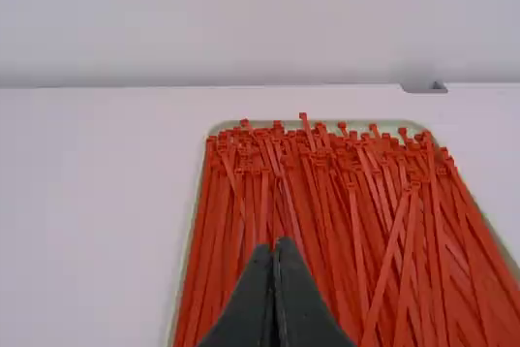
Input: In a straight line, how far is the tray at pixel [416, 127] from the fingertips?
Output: Approx. 40.6 centimeters.
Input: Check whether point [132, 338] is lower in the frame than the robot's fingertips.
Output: Yes.
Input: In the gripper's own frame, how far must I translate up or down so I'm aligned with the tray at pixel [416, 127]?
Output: Down by 13.4 centimeters.
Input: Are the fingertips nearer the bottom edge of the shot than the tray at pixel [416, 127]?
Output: Yes.
